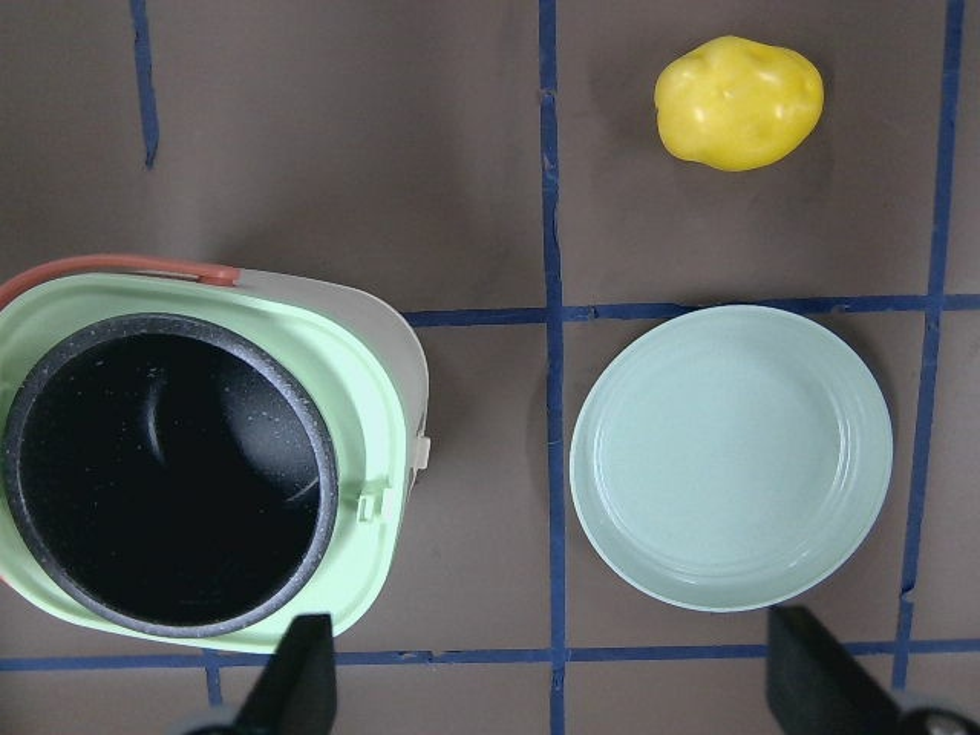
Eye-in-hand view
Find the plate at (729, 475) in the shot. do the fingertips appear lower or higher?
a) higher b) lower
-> b
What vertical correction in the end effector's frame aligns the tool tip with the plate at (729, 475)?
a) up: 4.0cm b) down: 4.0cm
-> b
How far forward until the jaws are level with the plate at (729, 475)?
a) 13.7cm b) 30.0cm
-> b
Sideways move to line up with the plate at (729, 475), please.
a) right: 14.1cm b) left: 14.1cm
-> a
